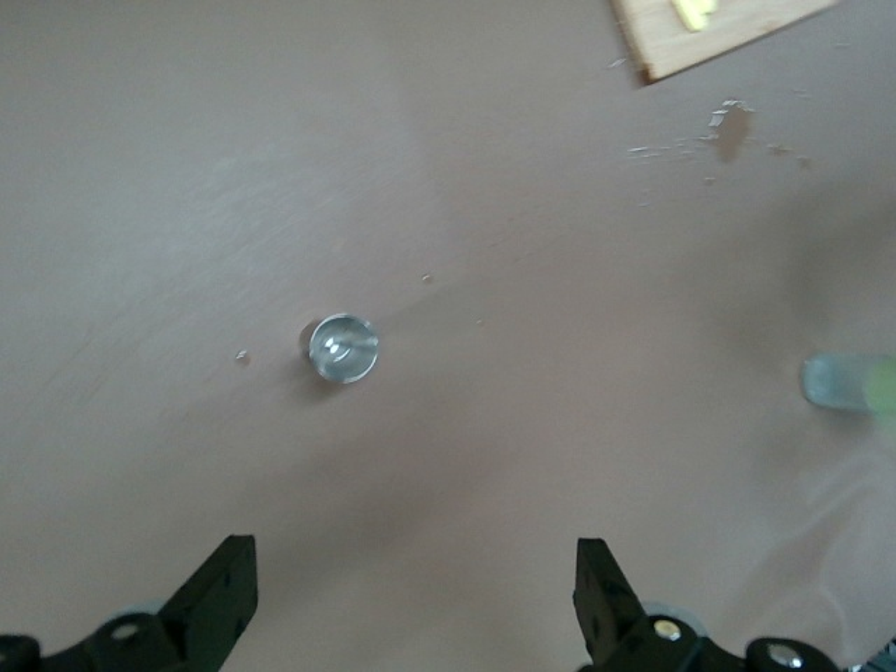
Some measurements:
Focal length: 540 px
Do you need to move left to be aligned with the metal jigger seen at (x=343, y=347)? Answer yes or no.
yes
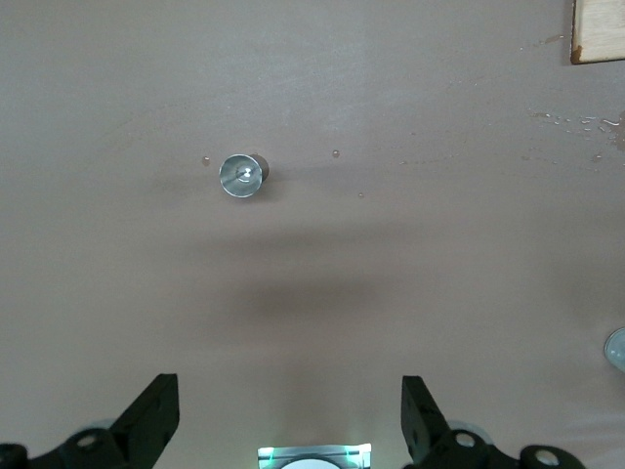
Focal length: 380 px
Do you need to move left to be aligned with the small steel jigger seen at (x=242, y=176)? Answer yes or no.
yes
